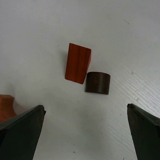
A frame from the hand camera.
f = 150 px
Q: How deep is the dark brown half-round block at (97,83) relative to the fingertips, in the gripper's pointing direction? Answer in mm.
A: 54 mm
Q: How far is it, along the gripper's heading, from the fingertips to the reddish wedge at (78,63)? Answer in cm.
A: 7.0 cm
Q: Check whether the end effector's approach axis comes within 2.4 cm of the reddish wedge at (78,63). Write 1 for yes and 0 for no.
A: 1
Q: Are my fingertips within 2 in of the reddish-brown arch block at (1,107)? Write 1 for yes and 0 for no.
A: 0
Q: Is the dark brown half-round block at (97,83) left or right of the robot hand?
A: right
